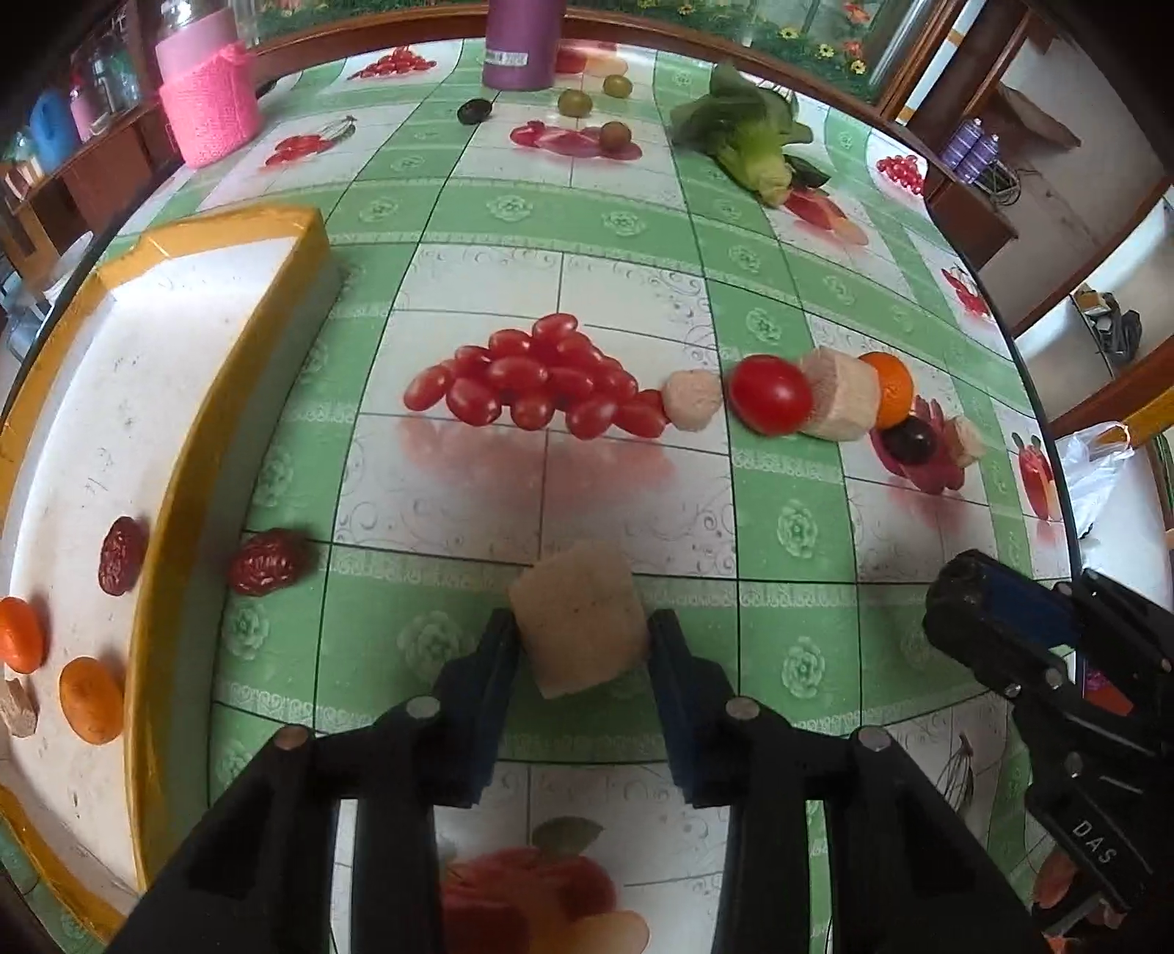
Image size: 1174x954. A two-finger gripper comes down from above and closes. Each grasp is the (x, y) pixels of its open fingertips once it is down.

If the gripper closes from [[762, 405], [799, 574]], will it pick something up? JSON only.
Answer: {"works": false, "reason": "finger_hits_object"}

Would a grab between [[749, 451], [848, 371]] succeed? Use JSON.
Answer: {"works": false, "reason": "blocked"}

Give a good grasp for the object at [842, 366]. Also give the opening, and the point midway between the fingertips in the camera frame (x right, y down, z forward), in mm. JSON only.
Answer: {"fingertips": [[775, 345], [809, 464]], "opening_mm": 56, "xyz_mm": [86, -42, 165]}

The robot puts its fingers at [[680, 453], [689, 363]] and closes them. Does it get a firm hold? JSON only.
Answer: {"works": true}

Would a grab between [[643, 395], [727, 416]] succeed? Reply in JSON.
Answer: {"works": false, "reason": "blocked"}

